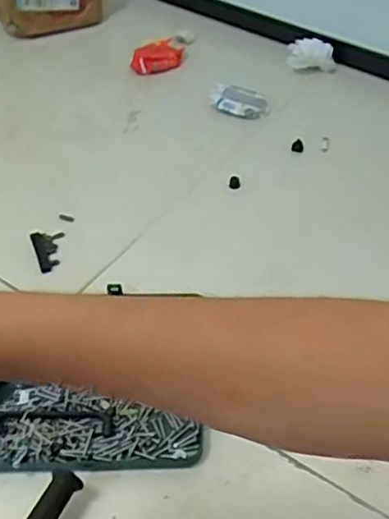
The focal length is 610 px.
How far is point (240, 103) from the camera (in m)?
1.101
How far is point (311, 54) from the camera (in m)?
1.177
